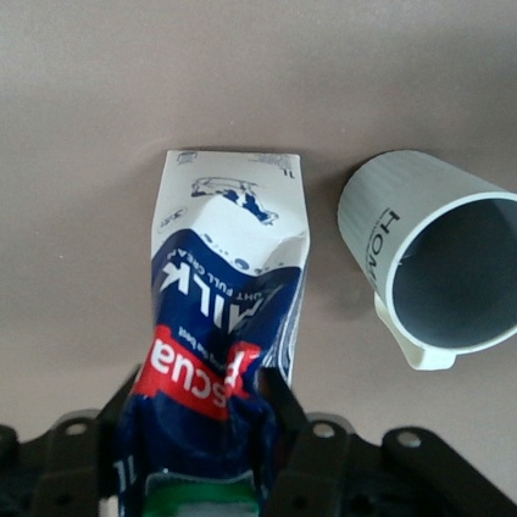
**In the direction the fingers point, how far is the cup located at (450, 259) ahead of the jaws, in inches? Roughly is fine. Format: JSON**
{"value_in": 4}

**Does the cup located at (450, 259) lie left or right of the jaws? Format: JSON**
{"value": "right"}

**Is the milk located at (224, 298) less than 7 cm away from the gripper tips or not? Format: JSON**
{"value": true}

